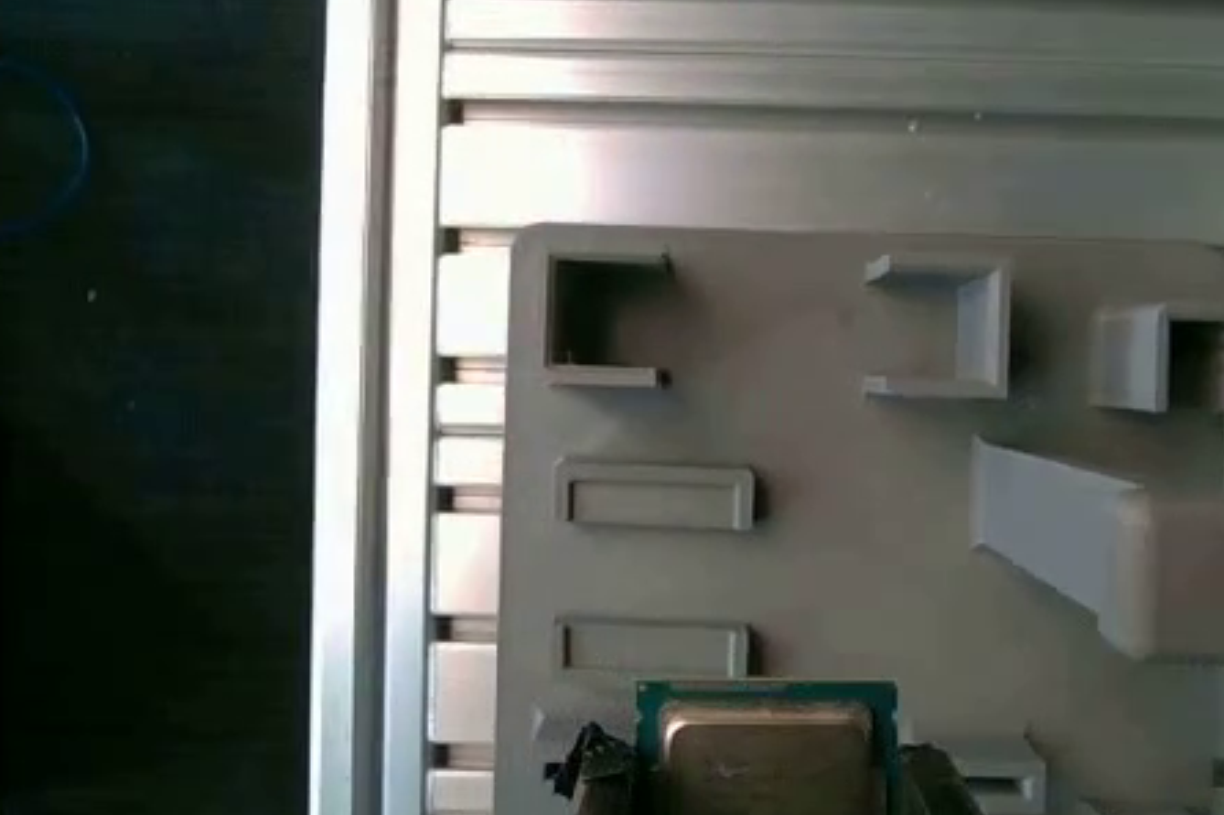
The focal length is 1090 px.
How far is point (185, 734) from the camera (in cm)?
118.9
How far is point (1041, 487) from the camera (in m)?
0.269
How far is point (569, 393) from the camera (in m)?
0.328
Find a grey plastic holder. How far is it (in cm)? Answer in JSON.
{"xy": [1178, 572], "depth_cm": 18.8}
